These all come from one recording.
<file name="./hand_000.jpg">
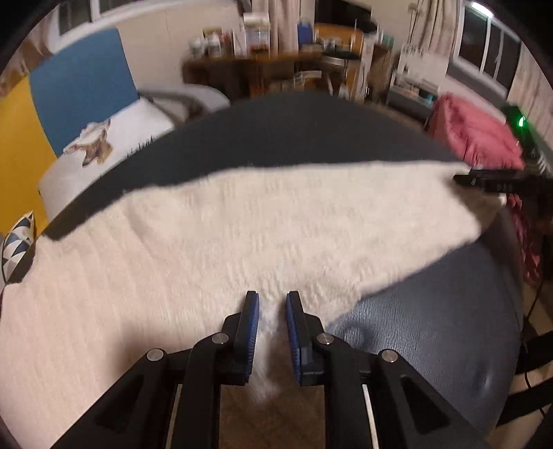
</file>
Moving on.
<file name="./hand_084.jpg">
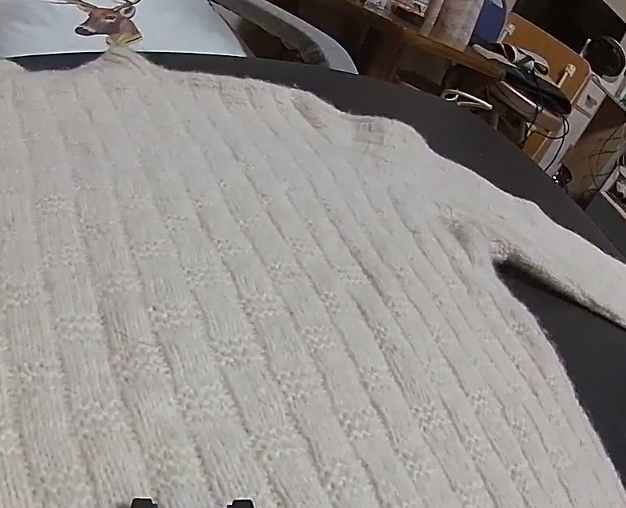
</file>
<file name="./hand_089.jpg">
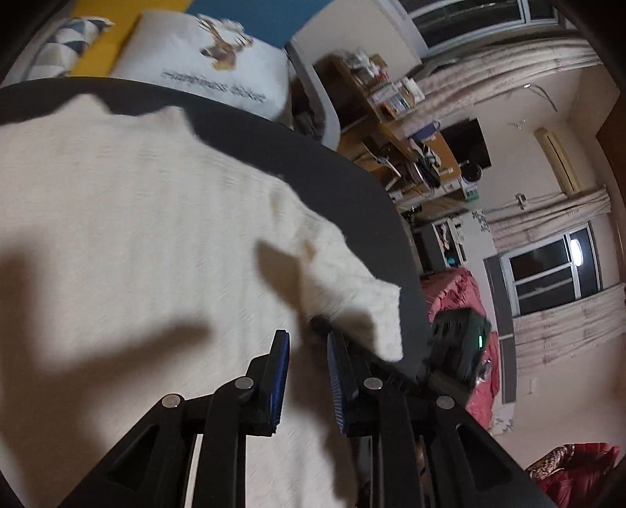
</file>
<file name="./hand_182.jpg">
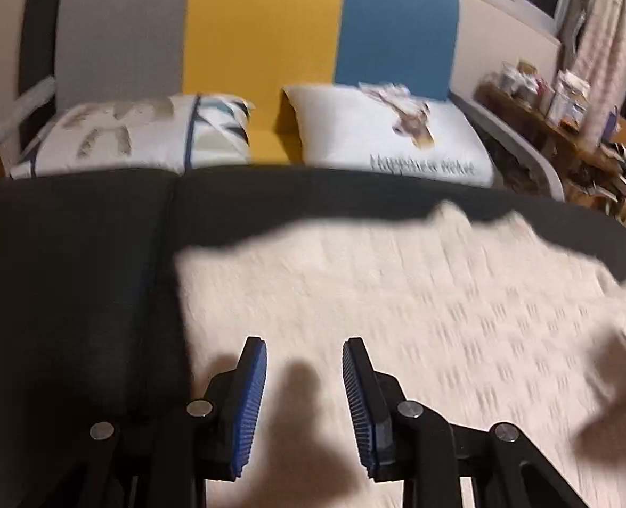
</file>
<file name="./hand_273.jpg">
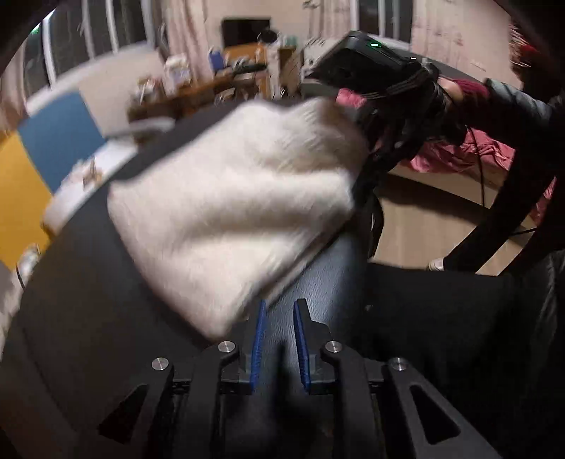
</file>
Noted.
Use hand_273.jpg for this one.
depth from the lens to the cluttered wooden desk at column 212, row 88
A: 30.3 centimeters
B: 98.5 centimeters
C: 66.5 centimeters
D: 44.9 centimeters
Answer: B
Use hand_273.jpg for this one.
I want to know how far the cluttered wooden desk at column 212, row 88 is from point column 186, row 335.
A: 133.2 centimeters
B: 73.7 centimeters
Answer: A
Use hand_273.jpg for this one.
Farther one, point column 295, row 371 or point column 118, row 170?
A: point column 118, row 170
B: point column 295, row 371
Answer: A
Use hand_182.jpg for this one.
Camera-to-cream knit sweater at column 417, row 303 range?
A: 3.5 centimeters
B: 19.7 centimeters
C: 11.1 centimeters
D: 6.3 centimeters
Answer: B
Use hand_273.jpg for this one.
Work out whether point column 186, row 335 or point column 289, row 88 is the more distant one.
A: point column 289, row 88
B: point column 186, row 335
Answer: A
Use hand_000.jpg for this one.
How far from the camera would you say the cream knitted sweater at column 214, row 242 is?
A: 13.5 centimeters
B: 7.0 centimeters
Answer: A
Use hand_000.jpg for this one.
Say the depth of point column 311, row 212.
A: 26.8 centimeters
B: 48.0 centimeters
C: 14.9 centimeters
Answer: C
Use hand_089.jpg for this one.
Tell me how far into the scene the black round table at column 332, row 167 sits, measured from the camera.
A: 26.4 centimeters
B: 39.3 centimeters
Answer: B
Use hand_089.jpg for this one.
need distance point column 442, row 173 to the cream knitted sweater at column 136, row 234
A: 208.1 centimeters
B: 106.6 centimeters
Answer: A
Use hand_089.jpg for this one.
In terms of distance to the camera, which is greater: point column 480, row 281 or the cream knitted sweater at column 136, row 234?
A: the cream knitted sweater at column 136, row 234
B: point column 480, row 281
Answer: B
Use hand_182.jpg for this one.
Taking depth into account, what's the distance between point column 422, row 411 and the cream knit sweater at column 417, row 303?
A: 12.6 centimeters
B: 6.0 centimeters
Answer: A
